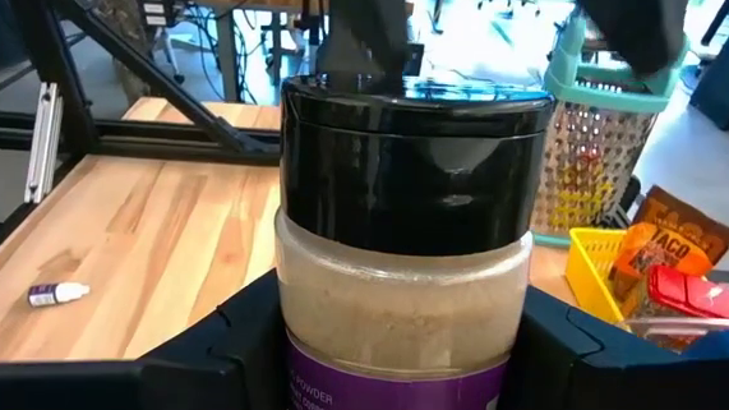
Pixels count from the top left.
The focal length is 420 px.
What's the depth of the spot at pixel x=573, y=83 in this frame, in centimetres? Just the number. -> 42
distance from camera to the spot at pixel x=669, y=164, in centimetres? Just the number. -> 245
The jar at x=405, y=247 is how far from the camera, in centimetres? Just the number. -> 6
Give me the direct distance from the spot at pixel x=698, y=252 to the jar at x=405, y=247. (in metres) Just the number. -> 0.45
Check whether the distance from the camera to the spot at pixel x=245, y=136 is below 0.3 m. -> No.
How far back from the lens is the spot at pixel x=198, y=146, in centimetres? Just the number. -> 60
